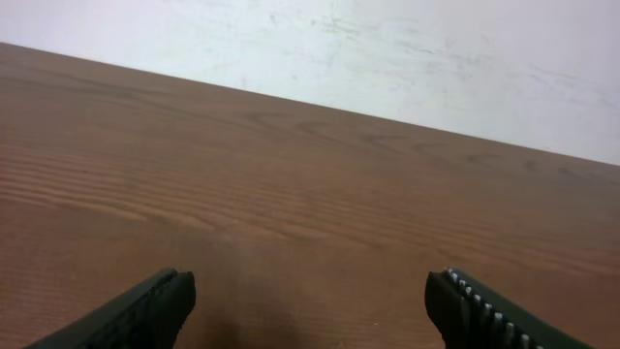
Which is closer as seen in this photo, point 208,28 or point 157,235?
point 157,235

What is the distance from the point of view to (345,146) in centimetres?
50.0

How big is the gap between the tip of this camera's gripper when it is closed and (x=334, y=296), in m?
0.196

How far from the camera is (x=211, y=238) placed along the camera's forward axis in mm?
296

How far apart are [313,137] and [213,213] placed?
23.0cm

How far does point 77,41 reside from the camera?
0.532m

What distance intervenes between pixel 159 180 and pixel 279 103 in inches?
11.51

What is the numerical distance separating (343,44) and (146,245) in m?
0.449

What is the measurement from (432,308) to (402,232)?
274 millimetres

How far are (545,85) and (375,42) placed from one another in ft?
1.169

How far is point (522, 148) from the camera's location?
67.5 centimetres

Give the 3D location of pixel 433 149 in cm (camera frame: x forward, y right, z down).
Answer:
(56.8, 21.9, -4.6)

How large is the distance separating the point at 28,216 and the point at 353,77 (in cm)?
50.1

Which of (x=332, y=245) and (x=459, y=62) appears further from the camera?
(x=459, y=62)

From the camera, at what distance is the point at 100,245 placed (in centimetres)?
26.4

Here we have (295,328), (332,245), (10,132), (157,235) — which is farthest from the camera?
(10,132)

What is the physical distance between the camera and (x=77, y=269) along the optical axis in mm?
242

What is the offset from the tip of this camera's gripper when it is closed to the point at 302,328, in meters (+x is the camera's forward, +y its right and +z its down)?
(0.152, -0.007, 0.087)

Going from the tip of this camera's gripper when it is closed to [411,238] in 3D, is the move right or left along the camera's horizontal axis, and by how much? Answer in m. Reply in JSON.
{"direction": "right", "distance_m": 0.114}

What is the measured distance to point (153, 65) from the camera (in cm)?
56.0

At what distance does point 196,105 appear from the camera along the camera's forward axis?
0.502m

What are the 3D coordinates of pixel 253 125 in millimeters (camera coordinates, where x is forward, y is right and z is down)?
(488, -92, -77)

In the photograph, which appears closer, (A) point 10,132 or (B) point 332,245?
(B) point 332,245

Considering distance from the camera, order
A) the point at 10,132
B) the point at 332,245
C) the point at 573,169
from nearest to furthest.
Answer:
the point at 332,245
the point at 10,132
the point at 573,169

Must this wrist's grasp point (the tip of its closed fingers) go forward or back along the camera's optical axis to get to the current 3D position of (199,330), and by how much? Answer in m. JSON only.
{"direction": "forward", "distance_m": 0.132}

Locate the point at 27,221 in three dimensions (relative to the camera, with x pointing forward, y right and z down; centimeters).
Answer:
(26.7, -24.4, 4.0)

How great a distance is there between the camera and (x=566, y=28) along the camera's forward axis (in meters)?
0.550
